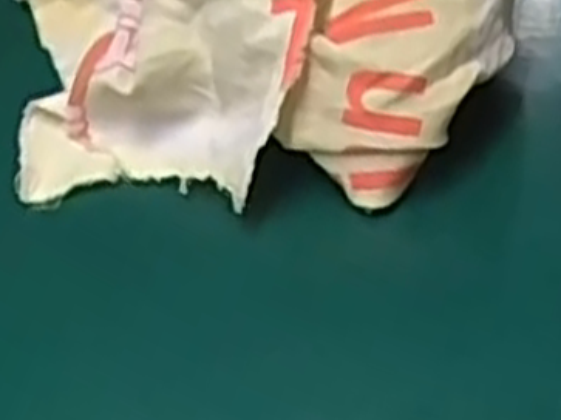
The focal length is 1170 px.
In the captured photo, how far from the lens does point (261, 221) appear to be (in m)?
0.407

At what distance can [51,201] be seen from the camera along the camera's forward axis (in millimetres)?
412

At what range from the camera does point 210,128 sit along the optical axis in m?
0.405

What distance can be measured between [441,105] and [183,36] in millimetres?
94

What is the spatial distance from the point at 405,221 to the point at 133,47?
11.0cm

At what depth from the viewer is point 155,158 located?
0.410 metres

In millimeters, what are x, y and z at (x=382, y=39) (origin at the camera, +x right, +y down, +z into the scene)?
(32, -54, 373)

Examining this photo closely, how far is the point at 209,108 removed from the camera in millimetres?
410

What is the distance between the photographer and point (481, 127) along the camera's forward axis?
403mm

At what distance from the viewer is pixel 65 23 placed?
1.630 ft

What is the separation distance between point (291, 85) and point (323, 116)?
0.014m

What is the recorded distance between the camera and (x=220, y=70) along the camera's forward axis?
0.402 metres

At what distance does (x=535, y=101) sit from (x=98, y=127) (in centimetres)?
15.5

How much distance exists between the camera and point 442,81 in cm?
37.4

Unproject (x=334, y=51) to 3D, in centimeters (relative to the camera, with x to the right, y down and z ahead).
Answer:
(1.7, -5.1, 37.6)

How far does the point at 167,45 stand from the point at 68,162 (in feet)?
0.183

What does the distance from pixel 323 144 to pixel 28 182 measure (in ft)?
0.347

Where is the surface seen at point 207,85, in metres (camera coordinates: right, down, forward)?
(-0.024, -0.042, 0.407)
